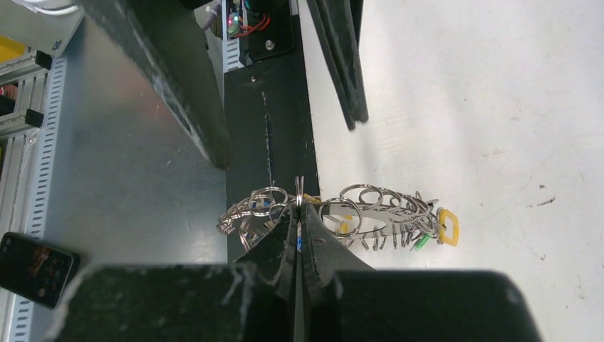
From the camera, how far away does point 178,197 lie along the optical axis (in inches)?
16.95

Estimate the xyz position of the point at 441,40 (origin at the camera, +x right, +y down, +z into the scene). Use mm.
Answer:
(174, -166, 380)

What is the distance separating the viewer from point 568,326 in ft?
0.910

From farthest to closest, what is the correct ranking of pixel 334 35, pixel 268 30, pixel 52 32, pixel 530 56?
pixel 52 32 > pixel 268 30 > pixel 530 56 > pixel 334 35

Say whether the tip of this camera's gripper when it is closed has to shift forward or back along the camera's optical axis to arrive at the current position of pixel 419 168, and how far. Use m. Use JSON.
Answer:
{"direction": "forward", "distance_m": 0.199}

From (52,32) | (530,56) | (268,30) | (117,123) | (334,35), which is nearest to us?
(334,35)

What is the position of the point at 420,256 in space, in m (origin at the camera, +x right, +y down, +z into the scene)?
(0.126, 0.088, 0.326)

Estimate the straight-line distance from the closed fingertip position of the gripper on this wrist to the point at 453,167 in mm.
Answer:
255

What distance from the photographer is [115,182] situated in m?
0.470

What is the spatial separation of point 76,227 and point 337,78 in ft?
1.746

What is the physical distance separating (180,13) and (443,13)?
1.262 feet

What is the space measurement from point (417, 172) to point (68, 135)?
57.0 centimetres

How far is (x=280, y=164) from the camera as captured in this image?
15.65 inches

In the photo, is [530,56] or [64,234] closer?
[530,56]

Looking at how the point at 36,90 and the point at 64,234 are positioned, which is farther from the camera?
the point at 36,90

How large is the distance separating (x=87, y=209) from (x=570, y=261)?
2.025ft

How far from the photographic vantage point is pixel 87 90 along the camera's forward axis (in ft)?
1.780

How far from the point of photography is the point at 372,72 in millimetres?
395

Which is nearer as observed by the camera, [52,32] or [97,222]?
[97,222]

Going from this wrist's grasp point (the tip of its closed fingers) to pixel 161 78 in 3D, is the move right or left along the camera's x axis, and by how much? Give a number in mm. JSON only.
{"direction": "left", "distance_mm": 43}

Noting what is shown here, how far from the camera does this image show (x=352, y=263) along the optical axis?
0.258ft

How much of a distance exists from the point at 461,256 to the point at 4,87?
86.5 cm

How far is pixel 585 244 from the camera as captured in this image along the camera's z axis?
28.9cm

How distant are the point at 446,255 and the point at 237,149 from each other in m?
0.286

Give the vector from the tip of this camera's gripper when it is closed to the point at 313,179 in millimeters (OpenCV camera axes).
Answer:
(15, -11, 232)

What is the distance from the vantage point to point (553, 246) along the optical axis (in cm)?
29.5

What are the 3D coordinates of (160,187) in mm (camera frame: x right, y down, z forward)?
(-206, 19, 444)
